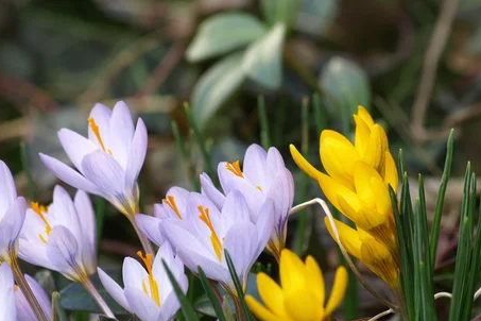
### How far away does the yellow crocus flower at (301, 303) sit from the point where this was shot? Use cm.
38.8 cm

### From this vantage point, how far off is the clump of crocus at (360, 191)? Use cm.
42.6 cm

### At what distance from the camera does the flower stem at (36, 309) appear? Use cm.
45.7 cm

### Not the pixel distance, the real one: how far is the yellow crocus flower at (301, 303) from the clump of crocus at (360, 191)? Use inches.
2.3 in

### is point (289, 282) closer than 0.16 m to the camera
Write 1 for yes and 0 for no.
0

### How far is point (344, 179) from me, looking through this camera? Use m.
0.439 m

